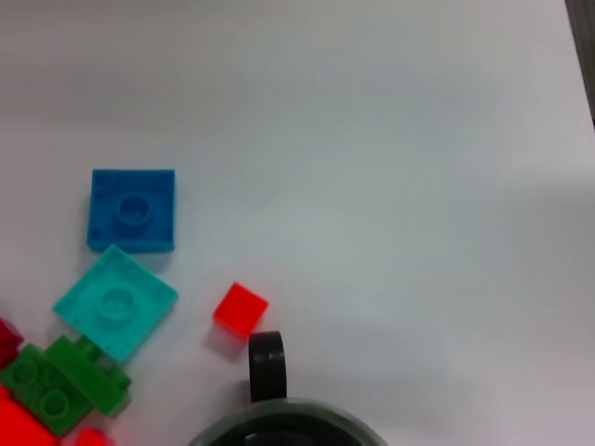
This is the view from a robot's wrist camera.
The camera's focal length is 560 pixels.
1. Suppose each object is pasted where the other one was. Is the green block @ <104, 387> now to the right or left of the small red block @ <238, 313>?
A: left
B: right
B
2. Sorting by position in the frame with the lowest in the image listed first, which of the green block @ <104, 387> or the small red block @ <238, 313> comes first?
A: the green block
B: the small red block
A
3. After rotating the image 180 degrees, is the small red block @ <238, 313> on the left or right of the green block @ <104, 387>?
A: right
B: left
B
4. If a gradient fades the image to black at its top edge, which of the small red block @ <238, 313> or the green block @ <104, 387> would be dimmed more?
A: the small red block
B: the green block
A
